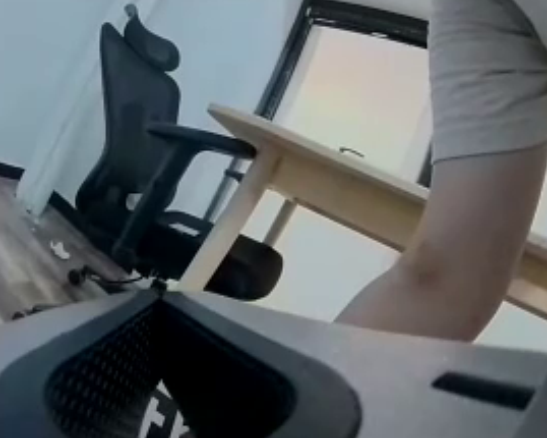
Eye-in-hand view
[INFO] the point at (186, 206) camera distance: 1.39 m
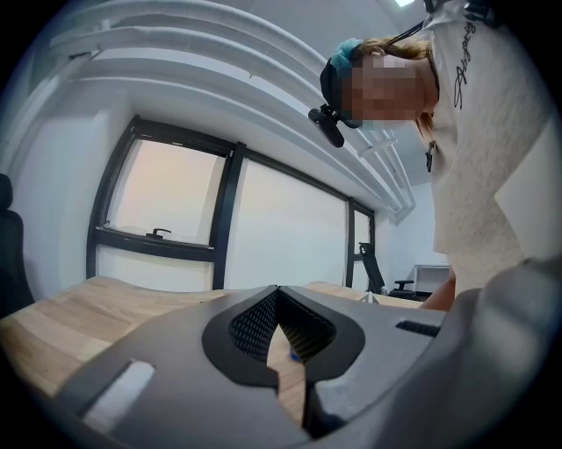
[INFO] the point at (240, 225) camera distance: 1.04 m
